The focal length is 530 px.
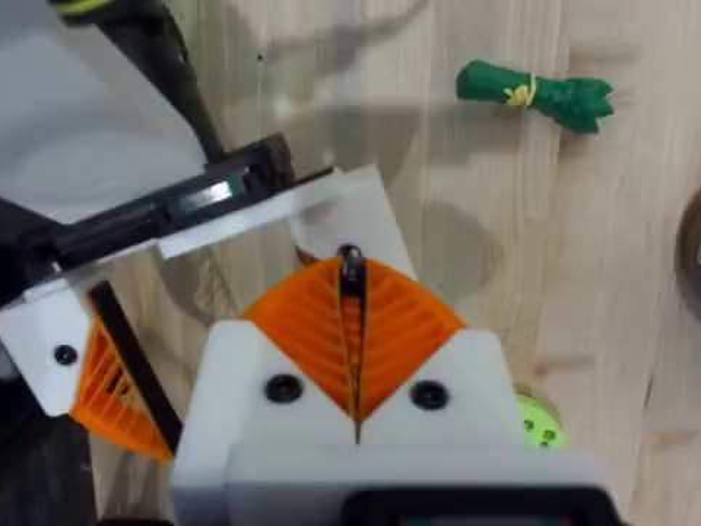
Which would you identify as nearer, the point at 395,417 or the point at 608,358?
the point at 395,417

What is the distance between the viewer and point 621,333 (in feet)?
1.33

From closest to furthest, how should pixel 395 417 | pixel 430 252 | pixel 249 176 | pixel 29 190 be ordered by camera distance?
pixel 395 417, pixel 29 190, pixel 249 176, pixel 430 252

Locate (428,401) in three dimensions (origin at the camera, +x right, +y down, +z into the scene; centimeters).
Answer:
(1.7, 3.1, 12.0)

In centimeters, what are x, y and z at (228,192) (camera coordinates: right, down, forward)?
(-4.4, -2.5, 19.0)

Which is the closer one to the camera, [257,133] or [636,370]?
[257,133]

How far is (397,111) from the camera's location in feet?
1.21

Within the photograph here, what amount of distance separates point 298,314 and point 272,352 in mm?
21

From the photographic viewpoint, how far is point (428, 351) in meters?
0.14

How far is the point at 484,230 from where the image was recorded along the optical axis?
388mm

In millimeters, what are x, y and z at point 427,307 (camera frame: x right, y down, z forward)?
(23, 13, 158)

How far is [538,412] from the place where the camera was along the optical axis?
15.85 inches

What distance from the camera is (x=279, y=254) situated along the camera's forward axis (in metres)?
0.40

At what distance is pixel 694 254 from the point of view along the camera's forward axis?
0.36 metres

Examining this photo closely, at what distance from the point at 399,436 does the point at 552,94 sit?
30.4 cm

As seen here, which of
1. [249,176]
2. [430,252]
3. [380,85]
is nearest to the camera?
[249,176]

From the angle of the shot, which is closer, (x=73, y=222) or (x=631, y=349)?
(x=73, y=222)

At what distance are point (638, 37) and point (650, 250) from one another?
147mm

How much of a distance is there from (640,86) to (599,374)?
0.21 m

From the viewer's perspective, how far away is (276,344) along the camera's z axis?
0.461 ft

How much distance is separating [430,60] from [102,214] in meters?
0.25

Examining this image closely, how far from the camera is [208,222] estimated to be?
194mm
